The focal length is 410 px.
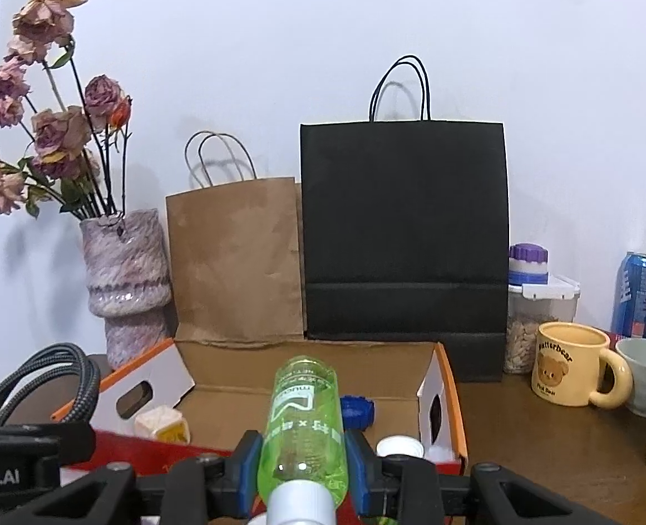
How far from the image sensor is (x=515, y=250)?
490 mm

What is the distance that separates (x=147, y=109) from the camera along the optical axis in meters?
0.618

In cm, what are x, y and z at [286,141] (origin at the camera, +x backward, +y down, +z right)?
(-60.1, -18.3, -5.3)

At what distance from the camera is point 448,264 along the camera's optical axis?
0.483 metres

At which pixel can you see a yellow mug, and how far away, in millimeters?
(568,365), 396 millimeters

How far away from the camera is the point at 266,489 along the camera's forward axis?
0.346 ft

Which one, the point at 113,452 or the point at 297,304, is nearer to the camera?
the point at 113,452

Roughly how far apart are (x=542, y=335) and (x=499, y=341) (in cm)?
6.2

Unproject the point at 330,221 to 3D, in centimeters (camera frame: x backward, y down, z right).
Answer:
(-49.8, -5.0, 0.9)

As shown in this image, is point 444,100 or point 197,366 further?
point 444,100

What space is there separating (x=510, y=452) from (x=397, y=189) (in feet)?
1.031

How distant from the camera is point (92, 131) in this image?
0.455 metres

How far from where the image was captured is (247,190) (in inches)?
22.06

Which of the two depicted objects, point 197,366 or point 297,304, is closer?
point 197,366

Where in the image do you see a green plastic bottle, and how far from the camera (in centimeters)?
(302, 417), 12.9 centimeters

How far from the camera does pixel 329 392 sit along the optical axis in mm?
153

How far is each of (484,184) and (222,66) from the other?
16.87 inches

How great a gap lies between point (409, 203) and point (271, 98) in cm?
27.6

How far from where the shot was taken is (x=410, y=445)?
0.325m
